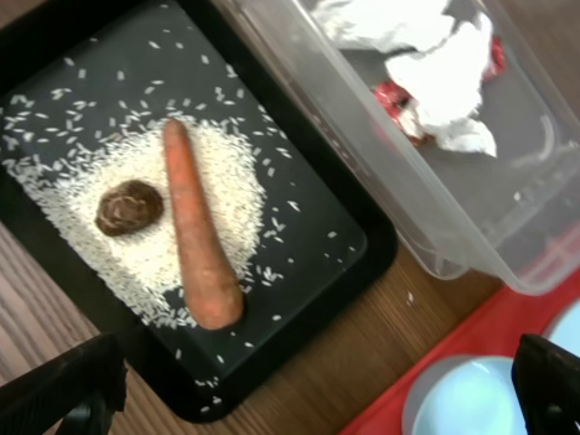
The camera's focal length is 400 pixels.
### Sideways move to line up with the carrot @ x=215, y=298, please.
[A] left by 0.07 meters
[B] right by 0.07 meters
A

### how much to move the arm left or right and up or down so it lines up with the black tray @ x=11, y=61
[A] left by 0.20 meters, then down by 0.05 meters
[B] left by 0.20 meters, then up by 0.05 meters
[C] right by 0.20 meters, then down by 0.05 meters
[D] right by 0.20 meters, then up by 0.05 meters
B

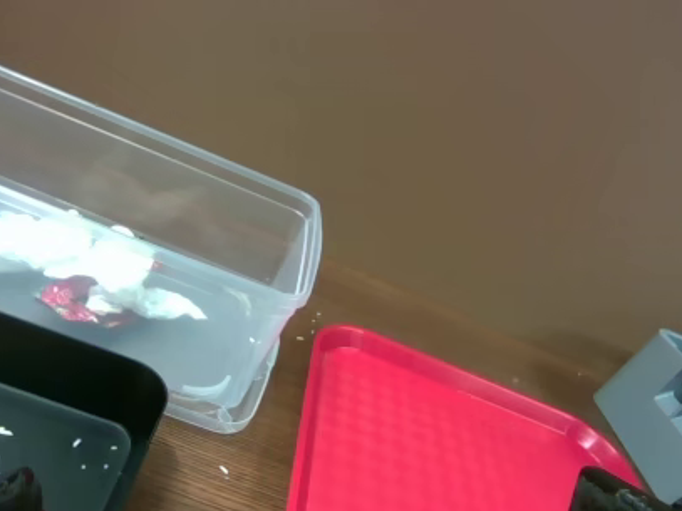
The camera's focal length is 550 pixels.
### Sideways move to line up with the black tray @ x=5, y=357, please.
[A] left by 0.17 meters
[B] right by 0.17 meters
A

